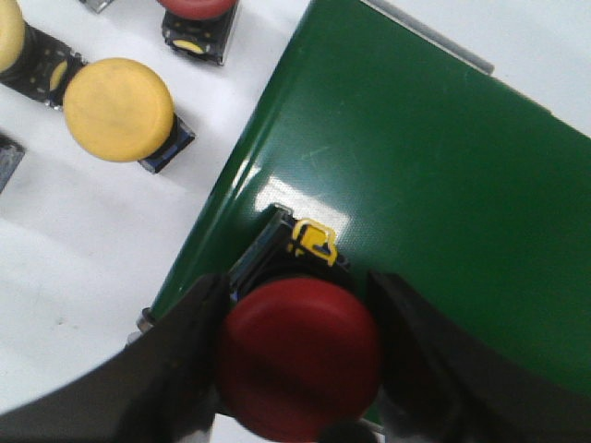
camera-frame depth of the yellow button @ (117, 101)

16.4 cm.

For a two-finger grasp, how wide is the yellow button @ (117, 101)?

3.8 cm.

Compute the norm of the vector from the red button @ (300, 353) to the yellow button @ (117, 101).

11.6 cm.

